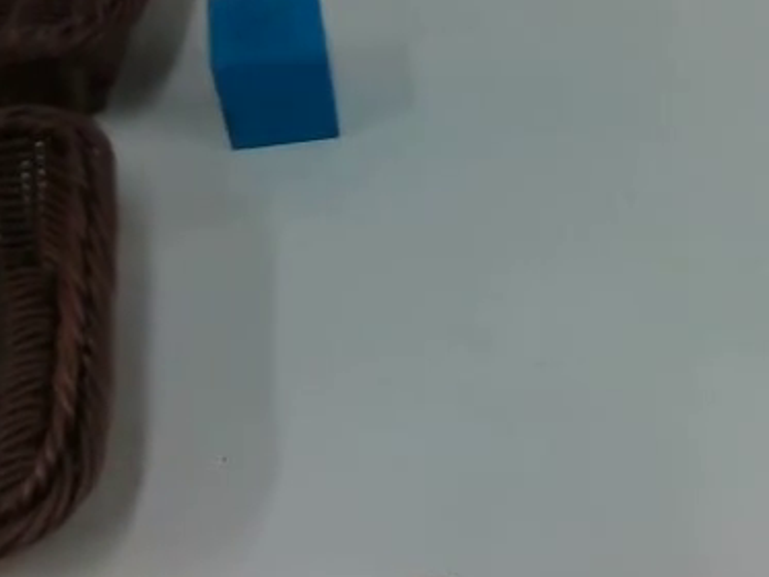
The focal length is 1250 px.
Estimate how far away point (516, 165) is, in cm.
55.6
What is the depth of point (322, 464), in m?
0.46
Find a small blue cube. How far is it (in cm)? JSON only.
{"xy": [264, 31], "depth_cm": 54.0}
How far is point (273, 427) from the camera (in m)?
0.47
